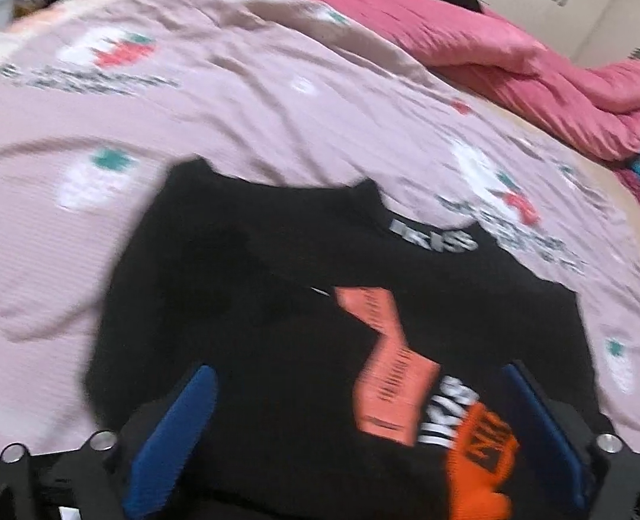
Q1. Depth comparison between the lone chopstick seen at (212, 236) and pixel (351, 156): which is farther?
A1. Not found.

Q2. At which pixel can you see a pink strawberry-print bedspread, and how far away, in millimetres?
A2. (60, 141), 251 mm

